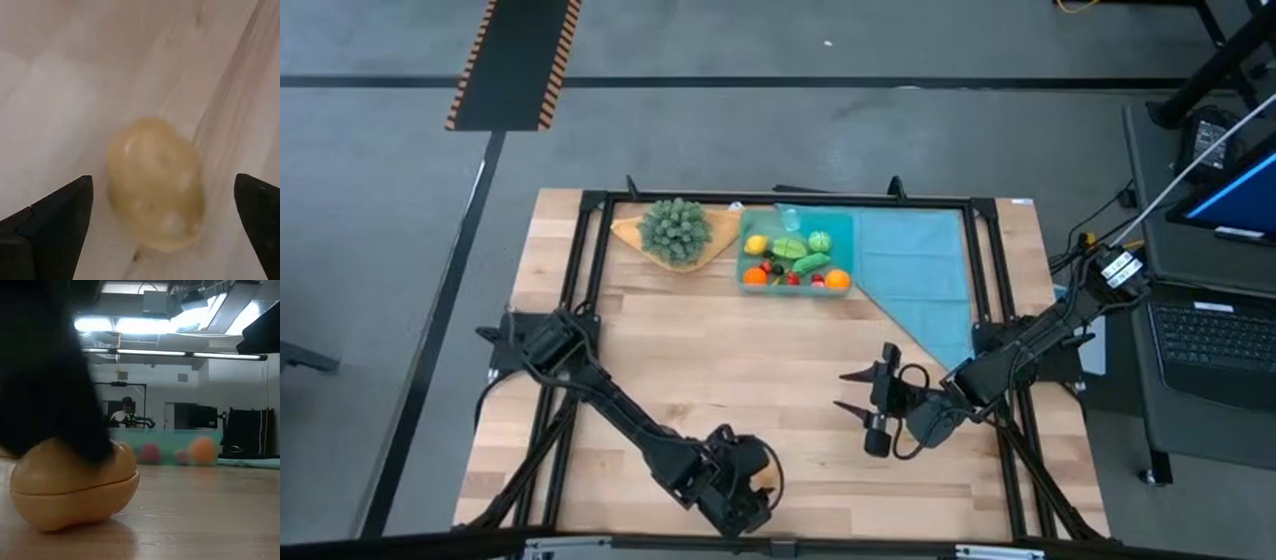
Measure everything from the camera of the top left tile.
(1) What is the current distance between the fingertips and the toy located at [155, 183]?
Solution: 0.010 meters
